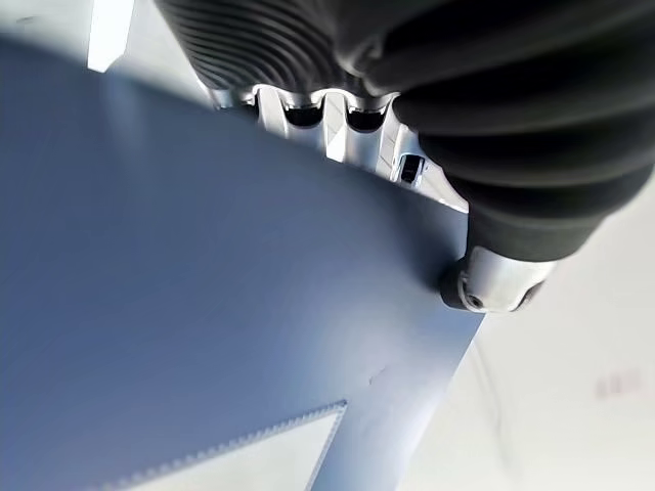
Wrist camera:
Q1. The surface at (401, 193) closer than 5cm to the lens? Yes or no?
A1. no

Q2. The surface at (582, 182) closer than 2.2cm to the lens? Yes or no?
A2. no

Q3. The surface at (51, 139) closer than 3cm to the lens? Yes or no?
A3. no

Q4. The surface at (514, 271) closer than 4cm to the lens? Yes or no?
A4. no

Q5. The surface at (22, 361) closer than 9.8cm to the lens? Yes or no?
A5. yes

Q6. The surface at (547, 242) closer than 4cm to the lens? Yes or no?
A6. no

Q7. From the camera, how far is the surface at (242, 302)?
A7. 6.6cm

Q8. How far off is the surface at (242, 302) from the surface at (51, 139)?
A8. 3.9cm

